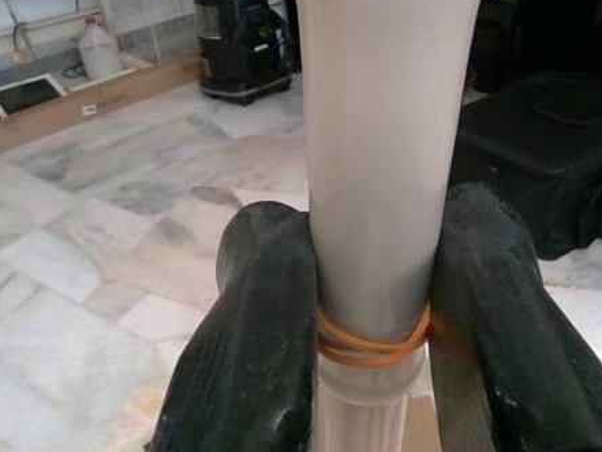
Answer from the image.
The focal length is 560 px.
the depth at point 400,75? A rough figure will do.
66 mm.
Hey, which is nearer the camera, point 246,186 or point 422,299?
Point 422,299.
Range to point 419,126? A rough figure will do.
72 mm.
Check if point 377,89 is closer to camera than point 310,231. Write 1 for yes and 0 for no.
1
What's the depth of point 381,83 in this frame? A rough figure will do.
66 mm.
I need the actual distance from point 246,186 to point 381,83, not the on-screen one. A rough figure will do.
1461 mm.
